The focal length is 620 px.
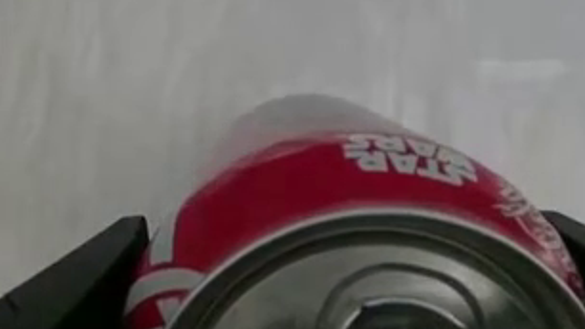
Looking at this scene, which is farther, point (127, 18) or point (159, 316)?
point (127, 18)

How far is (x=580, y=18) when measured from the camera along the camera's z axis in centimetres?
20.4

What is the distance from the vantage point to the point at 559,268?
0.235ft

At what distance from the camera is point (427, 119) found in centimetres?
20.1

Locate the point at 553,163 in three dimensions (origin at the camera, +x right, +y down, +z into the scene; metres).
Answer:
(0.084, 0.000, 0.201)

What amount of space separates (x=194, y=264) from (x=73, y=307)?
14 mm

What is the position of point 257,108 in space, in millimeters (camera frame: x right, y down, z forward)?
(-12, -18, 200)

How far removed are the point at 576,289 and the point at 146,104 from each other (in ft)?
0.500

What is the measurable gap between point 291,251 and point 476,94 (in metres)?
0.148

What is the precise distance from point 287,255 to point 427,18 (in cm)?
15.2

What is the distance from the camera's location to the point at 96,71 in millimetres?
200

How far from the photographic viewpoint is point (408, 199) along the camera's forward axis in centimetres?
7.0

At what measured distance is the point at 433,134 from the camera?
0.657 ft

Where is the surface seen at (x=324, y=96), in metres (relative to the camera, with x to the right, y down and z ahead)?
(0.010, -0.022, 0.201)

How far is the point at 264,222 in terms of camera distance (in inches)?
2.82

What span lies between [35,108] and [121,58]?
0.105 ft

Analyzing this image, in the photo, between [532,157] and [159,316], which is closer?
[159,316]

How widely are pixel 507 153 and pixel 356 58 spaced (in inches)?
2.28

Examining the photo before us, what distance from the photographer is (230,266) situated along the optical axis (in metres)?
0.069

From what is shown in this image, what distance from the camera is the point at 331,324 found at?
0.233 feet

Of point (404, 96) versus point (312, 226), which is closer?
point (312, 226)
